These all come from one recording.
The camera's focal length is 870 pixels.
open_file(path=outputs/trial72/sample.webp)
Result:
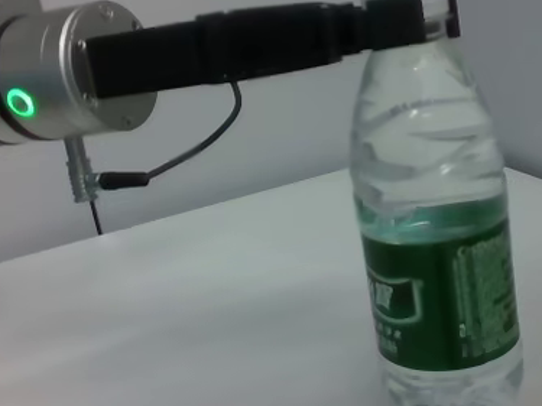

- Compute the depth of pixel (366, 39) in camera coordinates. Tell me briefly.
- Around 315mm.
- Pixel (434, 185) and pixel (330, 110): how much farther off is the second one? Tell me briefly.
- Roughly 536mm farther from the camera.
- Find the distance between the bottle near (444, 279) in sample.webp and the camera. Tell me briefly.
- Depth: 331mm.
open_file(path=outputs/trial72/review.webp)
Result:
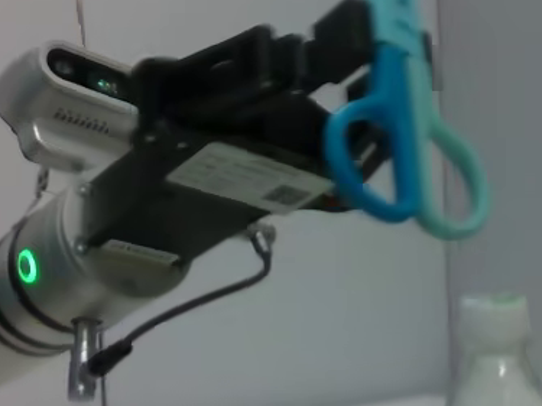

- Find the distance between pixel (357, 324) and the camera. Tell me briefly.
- It's roughly 911mm from the lens.
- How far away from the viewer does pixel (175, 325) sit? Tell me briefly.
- Around 849mm.
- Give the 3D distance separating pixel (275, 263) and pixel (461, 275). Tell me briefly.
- Approximately 200mm.
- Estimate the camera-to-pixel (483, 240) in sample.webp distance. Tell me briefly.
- Roughly 328mm.
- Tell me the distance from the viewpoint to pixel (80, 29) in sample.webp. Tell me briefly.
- 342mm, roughly.
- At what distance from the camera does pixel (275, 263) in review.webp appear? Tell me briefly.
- Roughly 878mm.
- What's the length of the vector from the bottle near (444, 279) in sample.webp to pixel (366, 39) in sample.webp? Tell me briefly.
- 95mm
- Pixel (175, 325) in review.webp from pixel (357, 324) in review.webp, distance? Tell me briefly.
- Roughly 192mm in a straight line.
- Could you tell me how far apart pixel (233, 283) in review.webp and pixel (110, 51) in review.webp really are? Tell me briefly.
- Close to 244mm.
